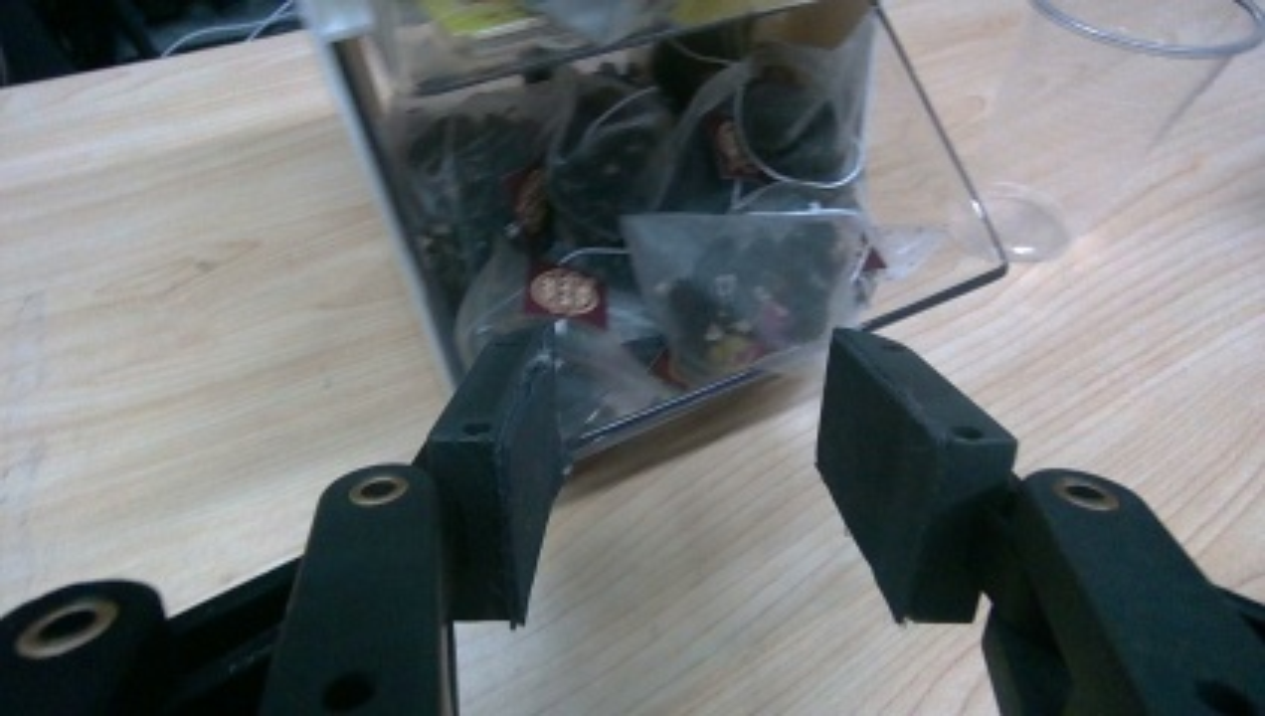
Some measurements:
Side to side, the width of the pyramid tea bag is about 3.5 cm.
Relative to the camera, the pyramid tea bag sits at a depth of 14.6 cm.
